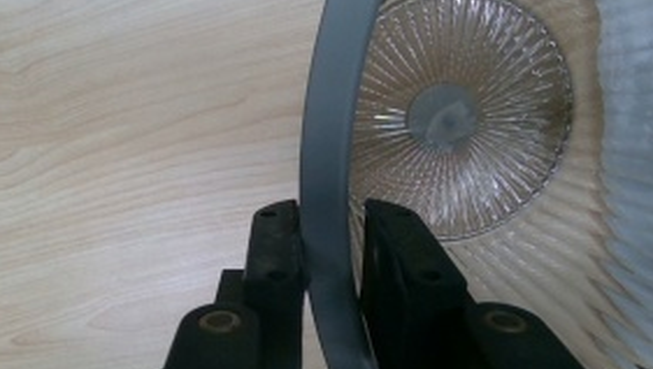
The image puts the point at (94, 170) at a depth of 12.9 in.
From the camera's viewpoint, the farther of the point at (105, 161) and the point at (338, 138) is the point at (105, 161).
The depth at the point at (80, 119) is 12.6 in.
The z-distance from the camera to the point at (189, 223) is 13.4 in.
